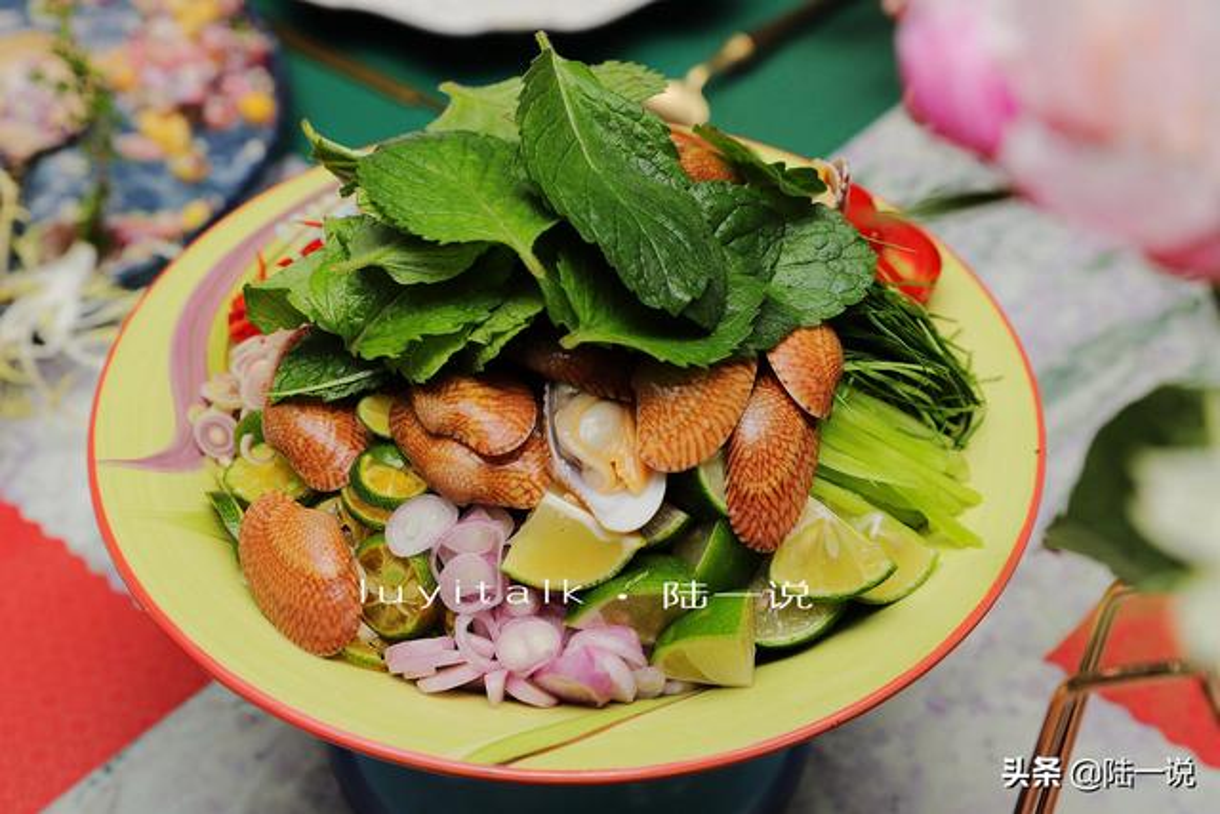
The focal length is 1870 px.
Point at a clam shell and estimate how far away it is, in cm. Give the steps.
Location: (769, 466)
Edges: (761, 549), (776, 380)
Size in pixels = sqrt((776 - 761)^2 + (549 - 380)^2) = 170 px
Real size ≈ 5.5 cm
Distance from the camera = focal length * real size / size in pixels = 1870 * 5.5 / 170 = 60.5 cm
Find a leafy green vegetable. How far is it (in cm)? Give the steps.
Location: (616, 182)
Edges: (532, 63), (715, 319)
Size in pixels = sqrt((715 - 532)^2 + (319 - 63)^2) = 315 px
Real size ≈ 9.9 cm
Distance from the camera = focal length * real size / size in pixels = 1870 * 9.9 / 315 = 58.8 cm
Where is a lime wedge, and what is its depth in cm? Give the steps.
Location: (567, 548)
Edges: (509, 548), (639, 548)
Size in pixels = 639 - 509 = 130 px
Real size ≈ 4.2 cm
Distance from the camera = focal length * real size / size in pixels = 1870 * 4.2 / 130 = 60.4 cm
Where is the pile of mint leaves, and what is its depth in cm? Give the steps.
Location: (553, 241)
Edges: (244, 292), (839, 218)
Size in pixels = sqrt((839 - 244)^2 + (292 - 218)^2) = 600 px
Real size ≈ 19.4 cm
Distance from the camera = focal length * real size / size in pixels = 1870 * 19.4 / 600 = 60.5 cm
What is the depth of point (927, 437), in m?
0.655
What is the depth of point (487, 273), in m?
0.612
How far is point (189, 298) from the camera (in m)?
0.716
